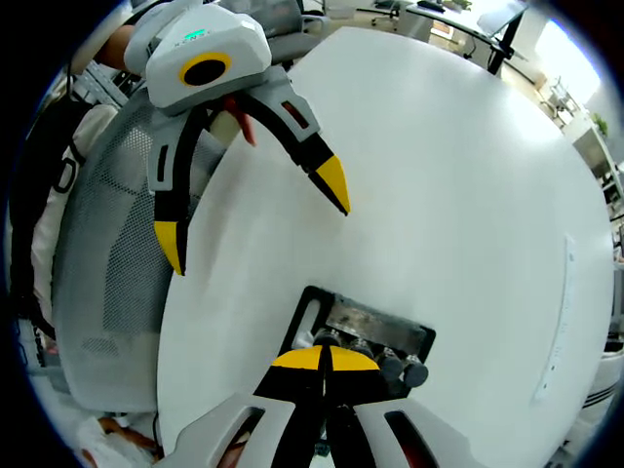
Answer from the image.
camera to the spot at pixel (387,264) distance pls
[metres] 0.192m
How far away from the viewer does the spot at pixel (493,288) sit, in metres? 0.175m
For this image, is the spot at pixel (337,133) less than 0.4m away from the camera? yes
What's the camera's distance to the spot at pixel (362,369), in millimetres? 80mm
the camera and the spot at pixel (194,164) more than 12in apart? no
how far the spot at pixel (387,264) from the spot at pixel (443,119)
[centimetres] 23.8cm
